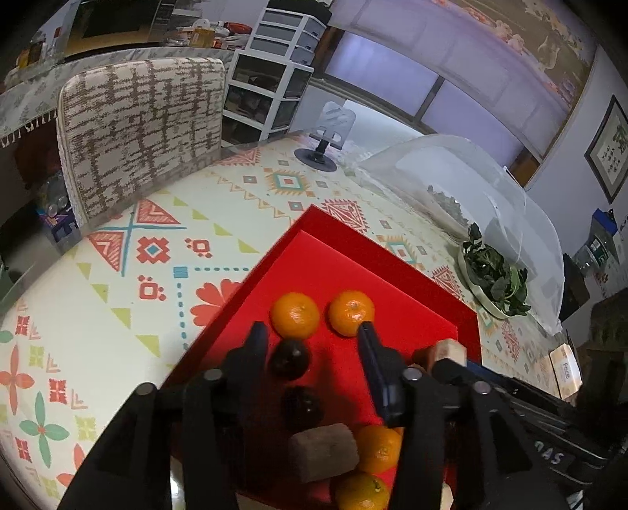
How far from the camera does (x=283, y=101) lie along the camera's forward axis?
1.08m

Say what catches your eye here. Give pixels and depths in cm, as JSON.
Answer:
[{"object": "dark fruit", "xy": [289, 359], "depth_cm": 13.4}, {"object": "red tray", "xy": [334, 258], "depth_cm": 24.7}]

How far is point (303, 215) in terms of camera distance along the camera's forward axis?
22.4 centimetres

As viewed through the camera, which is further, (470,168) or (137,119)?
(470,168)

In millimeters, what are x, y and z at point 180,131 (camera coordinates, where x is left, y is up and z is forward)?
(278, 280, 393)

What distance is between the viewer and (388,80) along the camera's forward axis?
1.11 metres

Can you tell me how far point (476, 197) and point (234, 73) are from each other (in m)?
1.38

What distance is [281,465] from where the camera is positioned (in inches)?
4.28

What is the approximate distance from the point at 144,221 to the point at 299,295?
16.3 centimetres

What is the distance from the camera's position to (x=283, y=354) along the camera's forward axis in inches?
5.33

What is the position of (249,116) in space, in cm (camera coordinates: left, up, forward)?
(36.4, 84.5, 115.8)

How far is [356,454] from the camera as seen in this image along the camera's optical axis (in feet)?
0.33

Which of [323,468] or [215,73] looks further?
[215,73]

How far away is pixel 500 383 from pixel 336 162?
0.44 metres

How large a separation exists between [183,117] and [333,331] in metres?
0.49

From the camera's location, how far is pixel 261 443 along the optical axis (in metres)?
0.12

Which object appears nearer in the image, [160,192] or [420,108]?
[160,192]

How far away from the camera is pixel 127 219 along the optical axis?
0.18m
